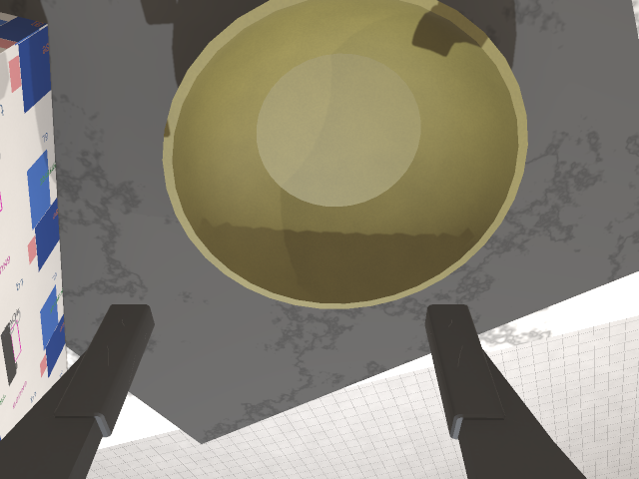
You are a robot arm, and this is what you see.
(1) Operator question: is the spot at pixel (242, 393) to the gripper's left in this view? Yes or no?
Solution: Yes.
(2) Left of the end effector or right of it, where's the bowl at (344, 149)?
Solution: Right.
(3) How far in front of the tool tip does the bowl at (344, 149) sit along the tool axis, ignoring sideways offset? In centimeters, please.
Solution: 8.4cm.
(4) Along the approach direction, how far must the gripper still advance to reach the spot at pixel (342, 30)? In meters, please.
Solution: 0.076m.
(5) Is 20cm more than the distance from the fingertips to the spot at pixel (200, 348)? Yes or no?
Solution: Yes.
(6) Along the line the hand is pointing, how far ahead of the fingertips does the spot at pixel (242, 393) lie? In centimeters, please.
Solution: 9.0cm.
